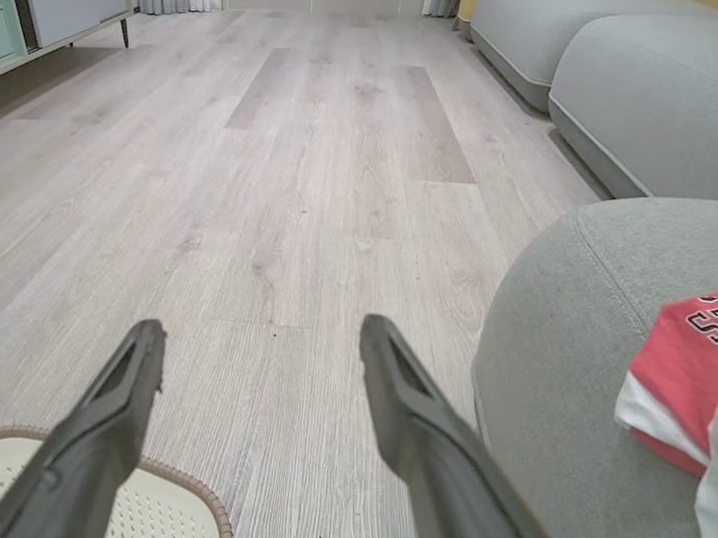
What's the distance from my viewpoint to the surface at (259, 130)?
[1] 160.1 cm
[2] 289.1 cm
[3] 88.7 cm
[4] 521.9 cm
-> 1
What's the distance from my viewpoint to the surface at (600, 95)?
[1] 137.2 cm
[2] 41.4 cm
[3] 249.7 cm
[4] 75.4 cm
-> 1
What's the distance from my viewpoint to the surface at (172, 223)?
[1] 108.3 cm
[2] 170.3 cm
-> 1
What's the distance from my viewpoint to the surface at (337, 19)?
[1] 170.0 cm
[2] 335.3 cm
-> 2
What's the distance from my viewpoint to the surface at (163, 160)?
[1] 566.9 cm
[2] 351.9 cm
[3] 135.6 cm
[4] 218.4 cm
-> 3
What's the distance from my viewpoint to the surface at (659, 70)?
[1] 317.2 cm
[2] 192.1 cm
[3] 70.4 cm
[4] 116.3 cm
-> 4
